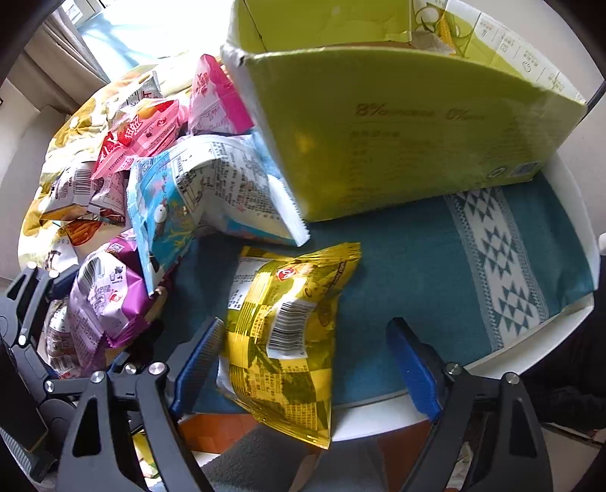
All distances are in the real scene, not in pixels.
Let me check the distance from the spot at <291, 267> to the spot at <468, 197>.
Somewhere around 14.7 cm.
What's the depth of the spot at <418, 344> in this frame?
Its depth is about 8.7 cm.
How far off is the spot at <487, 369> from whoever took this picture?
Looks like 11.1 cm.
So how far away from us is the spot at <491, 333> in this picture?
It's about 11.7 cm away.
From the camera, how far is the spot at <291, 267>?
I'd say 12.3 cm.
